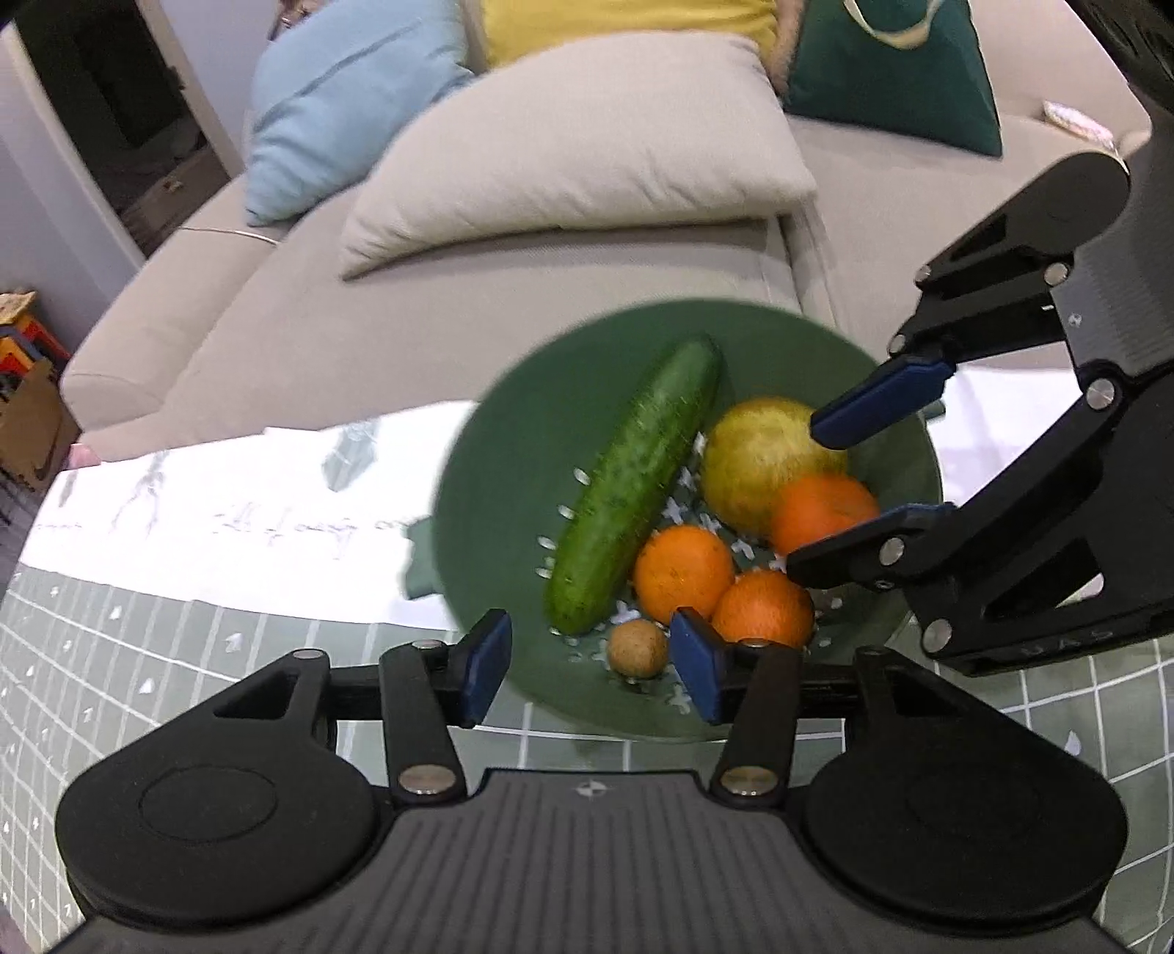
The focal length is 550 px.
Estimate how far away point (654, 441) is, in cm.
23.4
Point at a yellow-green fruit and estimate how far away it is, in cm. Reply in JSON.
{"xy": [760, 445], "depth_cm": 21.8}
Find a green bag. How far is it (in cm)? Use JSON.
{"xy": [862, 67], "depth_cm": 39.0}
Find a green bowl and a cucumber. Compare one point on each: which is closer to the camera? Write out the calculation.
Green bowl: at (548, 419), depth ~ 26.1 cm
Cucumber: at (637, 468), depth ~ 23.2 cm
Comparison: 23.2 < 26.1
Closer to the camera: cucumber
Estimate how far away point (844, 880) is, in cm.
4.1
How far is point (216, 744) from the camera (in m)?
0.056
